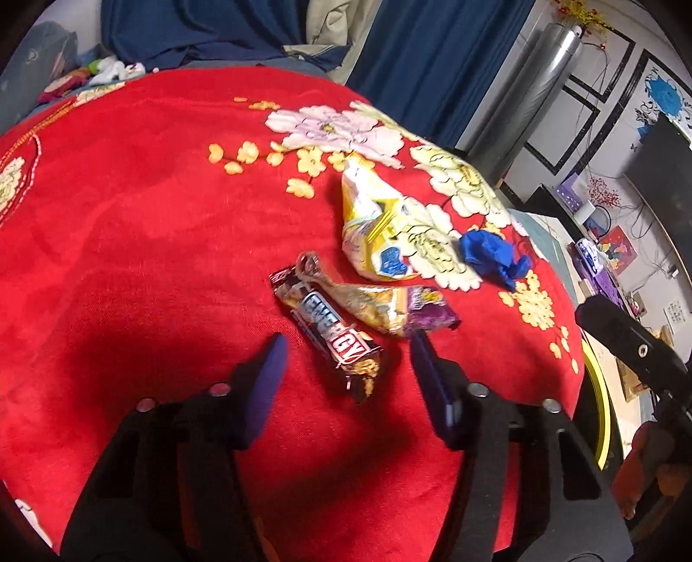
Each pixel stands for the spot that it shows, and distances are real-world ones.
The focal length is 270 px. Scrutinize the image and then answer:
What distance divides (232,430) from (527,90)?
250.2 centimetres

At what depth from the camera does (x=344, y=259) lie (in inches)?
6.74

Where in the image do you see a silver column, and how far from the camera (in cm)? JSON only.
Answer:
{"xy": [536, 86], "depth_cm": 129.1}

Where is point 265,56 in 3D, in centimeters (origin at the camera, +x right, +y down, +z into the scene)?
(-38.8, -105.9, 91.8)

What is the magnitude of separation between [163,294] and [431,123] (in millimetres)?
2253

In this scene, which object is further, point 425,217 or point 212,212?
point 425,217

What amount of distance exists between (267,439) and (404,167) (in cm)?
28.6

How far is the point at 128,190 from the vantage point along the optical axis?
127 millimetres

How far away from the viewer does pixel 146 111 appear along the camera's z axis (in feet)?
0.641

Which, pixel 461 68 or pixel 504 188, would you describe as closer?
pixel 461 68

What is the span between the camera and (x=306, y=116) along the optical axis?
0.969ft

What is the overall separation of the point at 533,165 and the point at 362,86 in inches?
66.06

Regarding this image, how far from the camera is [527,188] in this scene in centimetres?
196.0

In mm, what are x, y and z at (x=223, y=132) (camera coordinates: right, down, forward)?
(-109, -128, 196)

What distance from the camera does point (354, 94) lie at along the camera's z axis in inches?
16.68

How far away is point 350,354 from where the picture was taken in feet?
0.371

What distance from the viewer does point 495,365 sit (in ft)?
0.494

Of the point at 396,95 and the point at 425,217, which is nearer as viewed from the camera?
the point at 425,217
